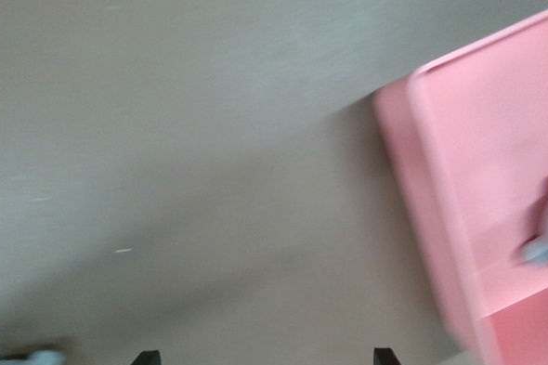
> Does the pink bin at [487, 121] have to be shifted right or left in the frame to come in line with the gripper?
left
> Can you tell me whether the gripper should move up or down in the image to get away from the pink bin at [487, 121]?
down
